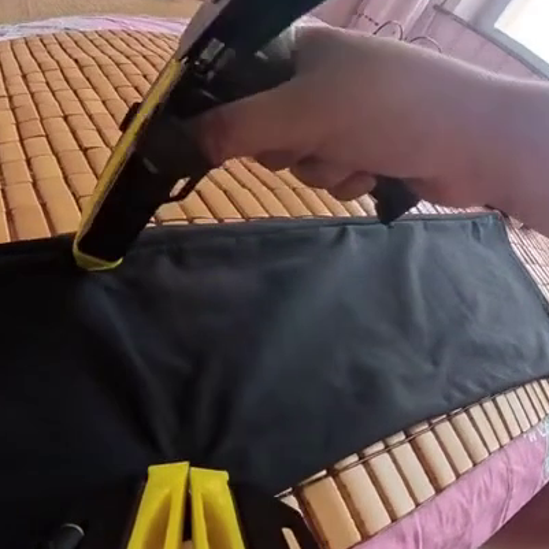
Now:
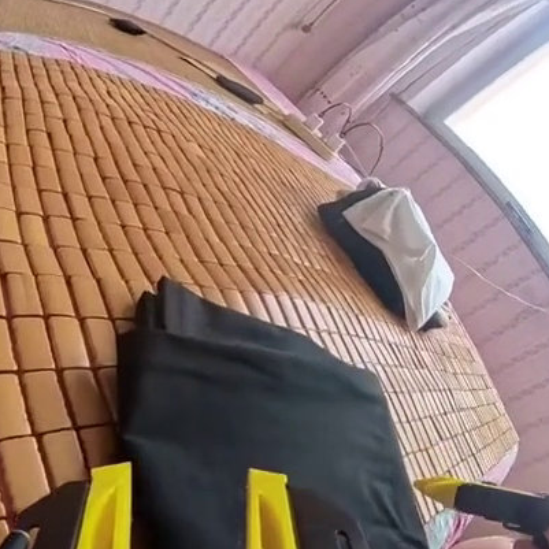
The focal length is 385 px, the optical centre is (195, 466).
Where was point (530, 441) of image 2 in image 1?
out of view
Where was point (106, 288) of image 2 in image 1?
[235, 195]
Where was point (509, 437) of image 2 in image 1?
out of view
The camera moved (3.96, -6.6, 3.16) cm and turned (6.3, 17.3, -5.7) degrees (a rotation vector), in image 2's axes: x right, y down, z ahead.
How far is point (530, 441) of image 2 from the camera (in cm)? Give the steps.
Same point in image 1: out of view, so can't triangulate
Depth ≈ 139.9 cm
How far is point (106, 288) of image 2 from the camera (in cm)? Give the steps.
Same point in image 1: (235, 195)
Lens distortion: too large to triangulate
Depth ≈ 30.6 cm
